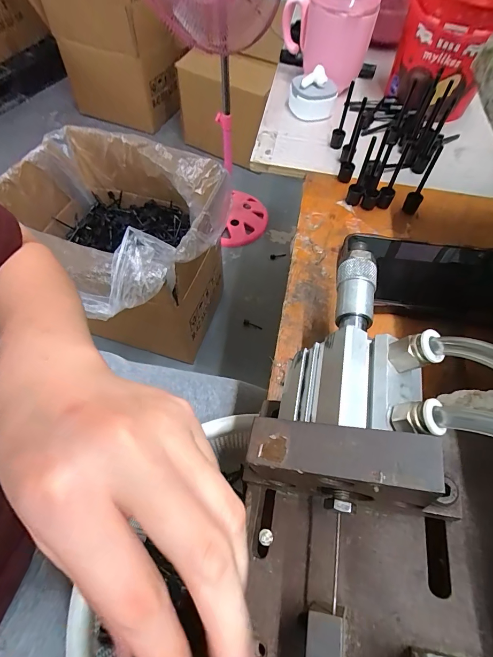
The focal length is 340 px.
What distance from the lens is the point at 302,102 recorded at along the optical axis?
0.421 meters

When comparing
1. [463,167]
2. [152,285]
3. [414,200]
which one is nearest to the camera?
[414,200]

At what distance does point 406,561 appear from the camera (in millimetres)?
150

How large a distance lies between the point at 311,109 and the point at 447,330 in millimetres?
314

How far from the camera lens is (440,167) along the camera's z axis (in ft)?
1.294

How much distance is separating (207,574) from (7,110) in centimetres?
235.9

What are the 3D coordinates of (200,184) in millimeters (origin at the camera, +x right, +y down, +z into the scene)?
(-106, -333, 814)

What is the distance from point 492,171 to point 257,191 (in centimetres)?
125.0

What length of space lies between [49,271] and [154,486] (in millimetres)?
225

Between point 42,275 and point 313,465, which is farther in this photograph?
point 42,275

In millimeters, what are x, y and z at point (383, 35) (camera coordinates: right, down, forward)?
(210, -444, 542)

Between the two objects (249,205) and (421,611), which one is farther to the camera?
(249,205)

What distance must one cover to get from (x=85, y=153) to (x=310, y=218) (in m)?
0.833

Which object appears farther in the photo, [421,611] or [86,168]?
[86,168]

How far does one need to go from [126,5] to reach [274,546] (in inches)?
69.00

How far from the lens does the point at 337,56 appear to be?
1.549ft

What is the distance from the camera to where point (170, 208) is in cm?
96.3

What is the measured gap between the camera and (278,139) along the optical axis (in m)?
0.411

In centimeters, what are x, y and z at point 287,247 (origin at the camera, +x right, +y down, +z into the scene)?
(15.5, -29.6, 127.6)

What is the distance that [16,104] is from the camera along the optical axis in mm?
1776

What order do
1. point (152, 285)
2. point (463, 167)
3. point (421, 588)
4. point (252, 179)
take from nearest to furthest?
1. point (421, 588)
2. point (463, 167)
3. point (152, 285)
4. point (252, 179)

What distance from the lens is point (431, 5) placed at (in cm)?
36.6

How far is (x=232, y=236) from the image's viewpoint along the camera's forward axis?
1.302 metres
